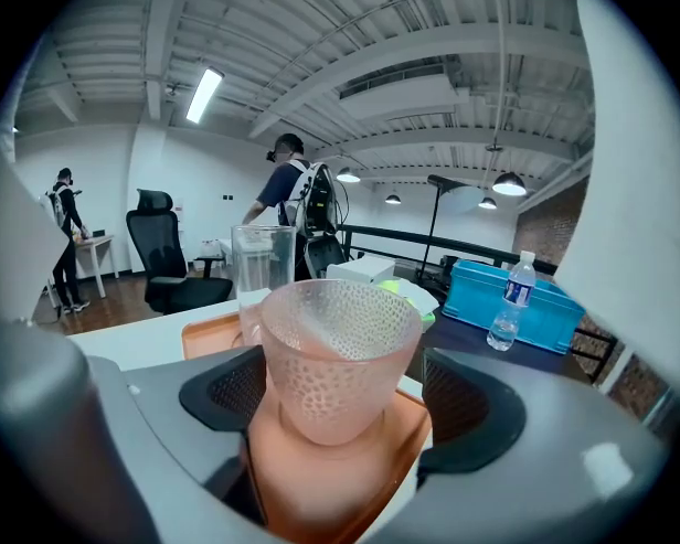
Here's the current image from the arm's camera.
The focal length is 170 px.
Q1. Let me know the depth of the surface at (x=474, y=230). Round it.
A1. about 3.9 m

Q2. Along the viewing direction, how far away is the surface at (x=480, y=219)? Round it.
A2. about 3.8 m

Q3. Work out how far the surface at (x=404, y=305) is from the camera's viewpoint. Round it.
A3. about 0.1 m

